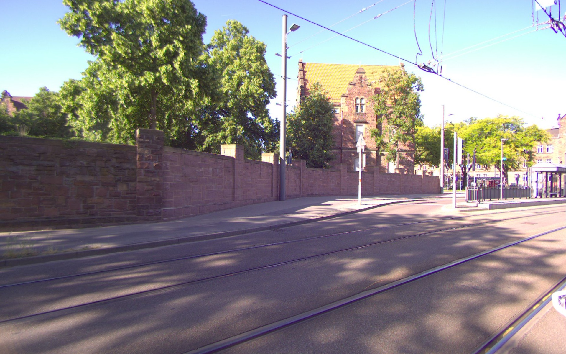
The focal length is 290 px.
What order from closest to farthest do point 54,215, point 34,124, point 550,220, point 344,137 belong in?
point 54,215 < point 550,220 < point 344,137 < point 34,124

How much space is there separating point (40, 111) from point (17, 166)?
2684 inches

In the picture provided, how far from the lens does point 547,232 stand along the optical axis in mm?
8707

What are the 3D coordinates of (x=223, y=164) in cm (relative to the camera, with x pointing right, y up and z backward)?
(-260, 60, -1227)

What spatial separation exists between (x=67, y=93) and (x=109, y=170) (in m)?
11.8

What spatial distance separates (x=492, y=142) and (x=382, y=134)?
22.1m

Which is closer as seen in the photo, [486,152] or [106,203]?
[106,203]

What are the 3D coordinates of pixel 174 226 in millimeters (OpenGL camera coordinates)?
(-3084, -1277, -8123)

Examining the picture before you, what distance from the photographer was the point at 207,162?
36.9ft

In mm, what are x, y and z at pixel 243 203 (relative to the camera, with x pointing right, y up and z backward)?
(-1922, -1107, -13527)

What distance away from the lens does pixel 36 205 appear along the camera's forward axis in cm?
750

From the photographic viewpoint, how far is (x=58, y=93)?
16.4m

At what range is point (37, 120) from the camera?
2311 inches

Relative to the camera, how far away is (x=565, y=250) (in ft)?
21.4

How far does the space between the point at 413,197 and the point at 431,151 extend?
41.3 metres

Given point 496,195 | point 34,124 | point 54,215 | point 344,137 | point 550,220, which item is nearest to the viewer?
point 54,215

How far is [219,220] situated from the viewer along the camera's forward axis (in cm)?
927

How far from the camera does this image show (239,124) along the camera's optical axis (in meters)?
31.8

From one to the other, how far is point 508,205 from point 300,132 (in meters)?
16.2

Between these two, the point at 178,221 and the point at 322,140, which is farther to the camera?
the point at 322,140

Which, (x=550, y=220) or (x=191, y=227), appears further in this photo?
(x=550, y=220)

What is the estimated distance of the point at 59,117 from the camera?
58.4m

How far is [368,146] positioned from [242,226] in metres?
37.9
